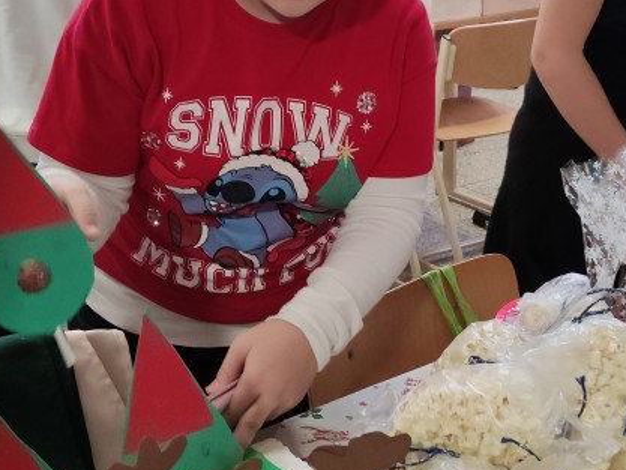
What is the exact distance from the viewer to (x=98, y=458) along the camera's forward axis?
3.72 ft

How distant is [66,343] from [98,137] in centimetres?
29

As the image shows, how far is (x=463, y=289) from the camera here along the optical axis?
146 centimetres

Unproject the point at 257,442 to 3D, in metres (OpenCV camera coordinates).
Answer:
(-0.06, 0.22, 1.15)

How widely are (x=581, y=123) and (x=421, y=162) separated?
539 millimetres

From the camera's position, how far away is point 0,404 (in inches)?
41.8

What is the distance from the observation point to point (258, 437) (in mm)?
1163

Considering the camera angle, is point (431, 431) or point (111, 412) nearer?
point (431, 431)

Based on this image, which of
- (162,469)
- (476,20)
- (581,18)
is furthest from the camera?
(476,20)

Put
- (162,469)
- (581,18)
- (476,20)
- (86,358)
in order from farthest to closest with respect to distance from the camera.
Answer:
(476,20), (581,18), (86,358), (162,469)

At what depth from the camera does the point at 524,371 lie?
2.96 feet

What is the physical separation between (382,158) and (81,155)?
367mm

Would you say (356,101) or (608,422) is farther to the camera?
(356,101)

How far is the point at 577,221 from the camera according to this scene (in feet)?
6.40

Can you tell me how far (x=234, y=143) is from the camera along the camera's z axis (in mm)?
1272

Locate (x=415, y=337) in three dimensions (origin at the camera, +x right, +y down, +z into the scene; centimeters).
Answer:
(14, 14, 144)

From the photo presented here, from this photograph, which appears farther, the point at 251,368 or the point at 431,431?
the point at 251,368

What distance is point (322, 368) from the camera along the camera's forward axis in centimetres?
127

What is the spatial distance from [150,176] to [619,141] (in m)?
0.85

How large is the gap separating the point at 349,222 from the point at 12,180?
0.51m

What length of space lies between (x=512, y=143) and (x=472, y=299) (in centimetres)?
66

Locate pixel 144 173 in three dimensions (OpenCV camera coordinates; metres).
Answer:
(-0.21, -0.08, 1.35)

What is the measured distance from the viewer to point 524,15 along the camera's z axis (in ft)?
13.4
